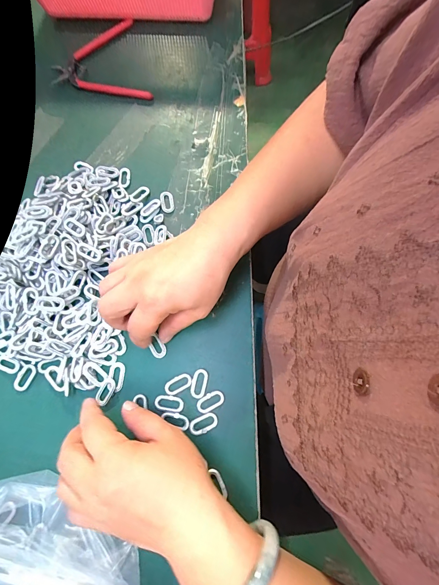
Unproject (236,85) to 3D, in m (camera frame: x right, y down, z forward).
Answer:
(0.023, -0.272, 0.371)

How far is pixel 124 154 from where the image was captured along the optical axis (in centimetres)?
34.6

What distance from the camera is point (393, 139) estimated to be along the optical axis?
16.3 cm

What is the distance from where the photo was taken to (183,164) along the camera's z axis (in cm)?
34.1

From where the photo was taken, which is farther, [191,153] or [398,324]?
[191,153]

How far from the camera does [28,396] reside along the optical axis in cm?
27.4

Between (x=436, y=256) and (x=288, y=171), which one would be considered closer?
(x=436, y=256)

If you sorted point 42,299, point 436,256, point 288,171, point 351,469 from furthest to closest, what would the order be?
point 42,299 → point 288,171 → point 351,469 → point 436,256

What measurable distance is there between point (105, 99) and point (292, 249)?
0.336 m

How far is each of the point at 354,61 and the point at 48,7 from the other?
1.438 feet

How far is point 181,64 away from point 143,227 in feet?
0.814

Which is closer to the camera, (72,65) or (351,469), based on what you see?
(351,469)

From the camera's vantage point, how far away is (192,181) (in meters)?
0.332

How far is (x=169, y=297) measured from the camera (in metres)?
0.215

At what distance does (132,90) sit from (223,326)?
0.325 meters

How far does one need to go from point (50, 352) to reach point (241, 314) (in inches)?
7.47

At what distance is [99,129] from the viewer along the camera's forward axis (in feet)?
1.168

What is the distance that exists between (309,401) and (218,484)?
12.5 centimetres

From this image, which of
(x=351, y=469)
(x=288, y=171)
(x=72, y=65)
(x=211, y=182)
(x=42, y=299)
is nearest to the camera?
(x=351, y=469)

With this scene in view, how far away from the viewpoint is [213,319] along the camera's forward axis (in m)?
0.287

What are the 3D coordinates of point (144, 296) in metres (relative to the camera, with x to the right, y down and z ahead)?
(-0.057, 0.003, 0.215)

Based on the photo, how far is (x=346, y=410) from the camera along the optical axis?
155 mm

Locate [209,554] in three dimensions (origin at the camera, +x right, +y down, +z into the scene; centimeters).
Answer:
(-0.6, 16.0, 17.2)
